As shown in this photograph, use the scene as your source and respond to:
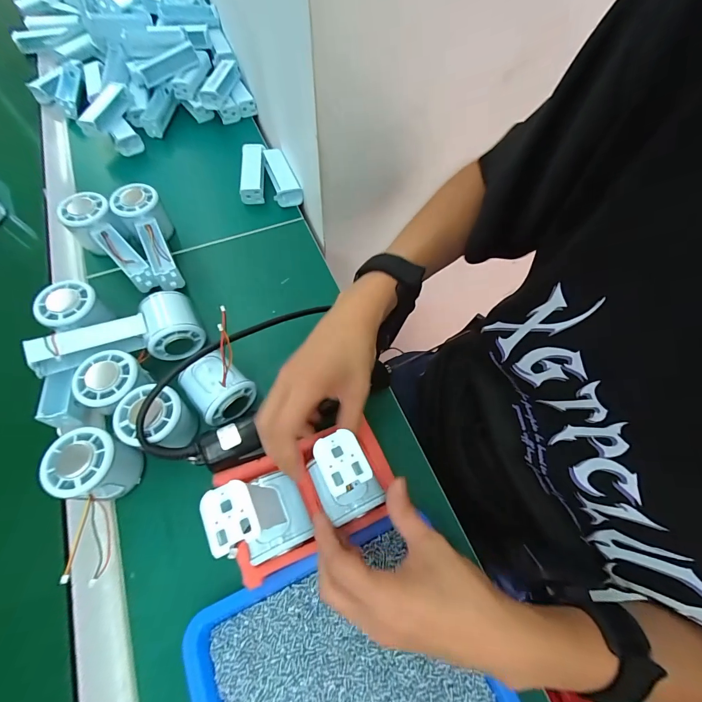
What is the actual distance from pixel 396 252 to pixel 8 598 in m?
0.907

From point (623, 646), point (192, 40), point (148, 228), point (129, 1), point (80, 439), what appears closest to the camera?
point (623, 646)

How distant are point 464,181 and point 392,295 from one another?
14.2 cm

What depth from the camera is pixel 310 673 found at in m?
0.275

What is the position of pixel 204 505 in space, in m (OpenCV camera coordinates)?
(-0.078, 0.082, 0.186)

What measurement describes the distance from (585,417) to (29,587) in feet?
3.154

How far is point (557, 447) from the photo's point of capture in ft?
1.000

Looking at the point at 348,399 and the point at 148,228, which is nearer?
the point at 348,399

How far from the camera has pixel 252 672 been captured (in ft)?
0.898

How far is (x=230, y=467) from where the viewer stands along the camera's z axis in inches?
12.18

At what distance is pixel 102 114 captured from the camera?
57.2 centimetres

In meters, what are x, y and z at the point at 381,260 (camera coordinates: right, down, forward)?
(0.027, -0.081, 0.312)

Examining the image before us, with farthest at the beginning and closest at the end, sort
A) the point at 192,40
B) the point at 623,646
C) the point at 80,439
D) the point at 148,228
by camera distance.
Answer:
1. the point at 192,40
2. the point at 148,228
3. the point at 80,439
4. the point at 623,646

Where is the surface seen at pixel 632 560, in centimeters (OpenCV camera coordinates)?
(21.3, 15.8, 26.4)

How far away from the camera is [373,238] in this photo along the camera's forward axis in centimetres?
50.4

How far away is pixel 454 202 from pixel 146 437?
354 mm

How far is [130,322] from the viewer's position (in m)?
0.373

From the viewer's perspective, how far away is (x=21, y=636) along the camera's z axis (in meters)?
0.615

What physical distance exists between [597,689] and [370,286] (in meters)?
0.305

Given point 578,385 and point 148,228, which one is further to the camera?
point 148,228

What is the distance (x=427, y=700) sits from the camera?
0.873ft

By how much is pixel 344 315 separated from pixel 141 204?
336 millimetres

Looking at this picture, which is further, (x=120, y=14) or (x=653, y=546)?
(x=120, y=14)
